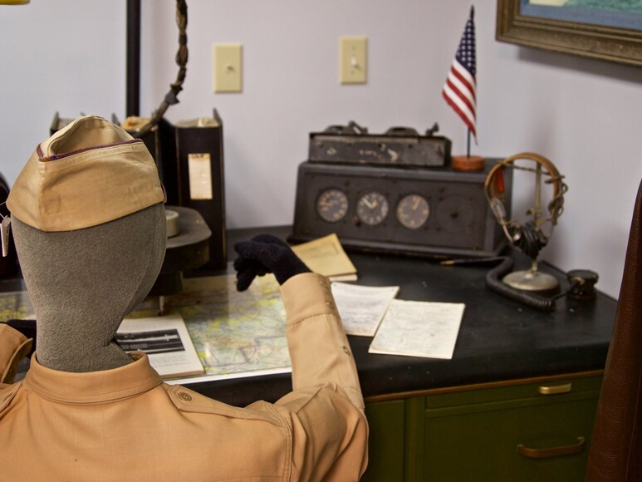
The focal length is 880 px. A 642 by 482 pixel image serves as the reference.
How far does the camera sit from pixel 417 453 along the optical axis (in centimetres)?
140

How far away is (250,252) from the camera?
1350mm

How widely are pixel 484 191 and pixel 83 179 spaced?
105cm

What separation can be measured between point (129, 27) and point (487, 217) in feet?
2.79

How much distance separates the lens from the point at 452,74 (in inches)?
72.9

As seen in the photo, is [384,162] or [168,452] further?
[384,162]

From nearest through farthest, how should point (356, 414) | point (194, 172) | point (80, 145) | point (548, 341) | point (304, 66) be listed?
point (80, 145) < point (356, 414) < point (548, 341) < point (194, 172) < point (304, 66)

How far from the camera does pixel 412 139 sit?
1.85 metres

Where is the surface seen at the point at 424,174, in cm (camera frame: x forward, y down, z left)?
(182, -14, -21)

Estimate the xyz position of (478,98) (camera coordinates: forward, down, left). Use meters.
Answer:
(2.17, -0.35, -0.39)

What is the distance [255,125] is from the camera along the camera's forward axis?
206 cm

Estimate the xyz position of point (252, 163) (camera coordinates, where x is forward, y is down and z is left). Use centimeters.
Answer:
(208, -18, 16)

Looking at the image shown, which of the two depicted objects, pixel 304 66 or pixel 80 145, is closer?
pixel 80 145

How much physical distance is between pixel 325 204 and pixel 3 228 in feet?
3.36

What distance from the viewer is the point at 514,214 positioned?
203 cm

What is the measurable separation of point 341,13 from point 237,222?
548mm

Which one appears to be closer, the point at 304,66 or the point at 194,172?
the point at 194,172

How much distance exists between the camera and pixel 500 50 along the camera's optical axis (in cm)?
205

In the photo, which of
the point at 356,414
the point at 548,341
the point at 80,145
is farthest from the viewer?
the point at 548,341

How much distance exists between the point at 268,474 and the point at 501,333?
2.05 feet

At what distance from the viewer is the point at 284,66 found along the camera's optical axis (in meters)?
2.04

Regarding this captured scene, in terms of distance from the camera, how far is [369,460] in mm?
1381

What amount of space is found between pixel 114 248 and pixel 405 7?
1.38m
